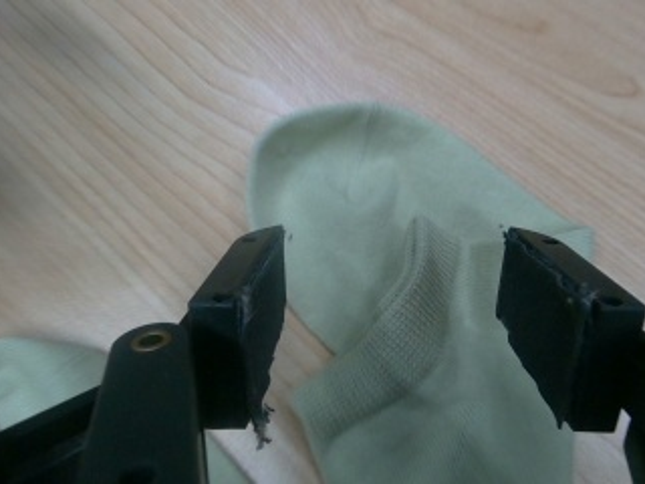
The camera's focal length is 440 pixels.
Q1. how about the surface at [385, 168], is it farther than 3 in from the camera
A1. Yes.

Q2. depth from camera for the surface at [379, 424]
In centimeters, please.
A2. 10.0 cm.

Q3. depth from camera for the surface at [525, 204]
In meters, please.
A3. 0.138 m.

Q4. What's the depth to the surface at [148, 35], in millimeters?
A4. 171 mm.

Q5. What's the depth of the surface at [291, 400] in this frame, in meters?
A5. 0.124 m.

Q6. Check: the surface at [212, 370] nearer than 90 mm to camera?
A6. Yes.

